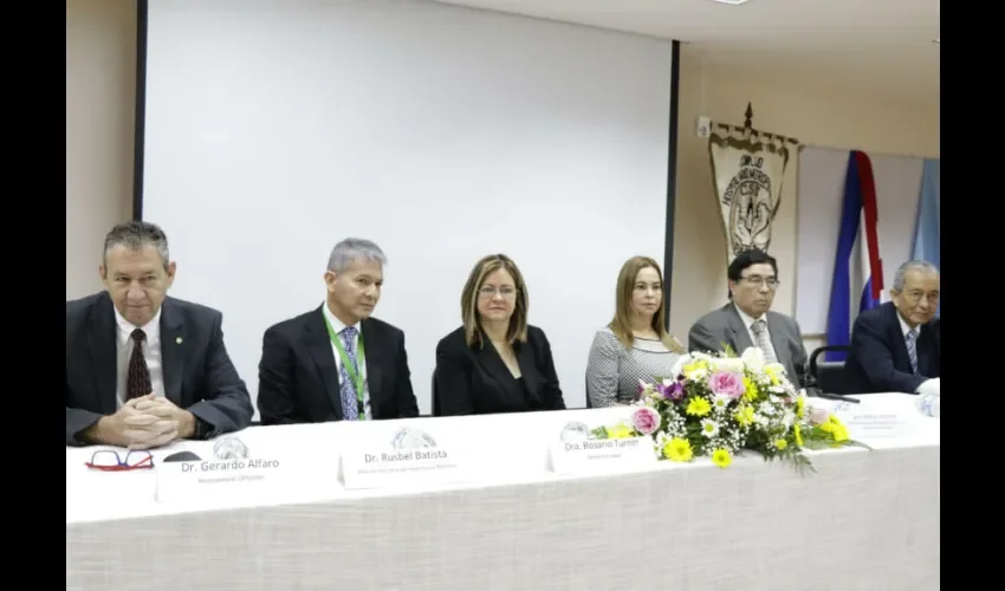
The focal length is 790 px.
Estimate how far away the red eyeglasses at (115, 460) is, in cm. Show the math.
Edge pixels: (85, 462), (154, 461)
Real span ≈ 13.4 cm
Apparent span = √((154 - 85)² + (462 - 461)²) = 69 px
Distance from the camera = focal length · real span / apparent span = 790 · 13.4 / 69 = 153.4 cm
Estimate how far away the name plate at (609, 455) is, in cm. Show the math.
Edge pixels: (549, 457), (654, 451)
Real span ≈ 22.4 cm
Apparent span = √((654 - 549)² + (457 - 451)²) = 105 px
Distance from the camera = focal length · real span / apparent span = 790 · 22.4 / 105 = 168.5 cm
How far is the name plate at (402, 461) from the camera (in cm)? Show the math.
Edge pixels: (339, 463), (465, 447)
Real span ≈ 24.0 cm
Apparent span = √((465 - 339)² + (463 - 447)²) = 127 px
Distance from the camera = focal length · real span / apparent span = 790 · 24.0 / 127 = 149.3 cm
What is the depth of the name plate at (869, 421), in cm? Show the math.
Edge pixels: (842, 421), (913, 421)
Real span ≈ 18.5 cm
Apparent span = 913 - 842 = 71 px
Distance from the camera = focal length · real span / apparent span = 790 · 18.5 / 71 = 205.8 cm
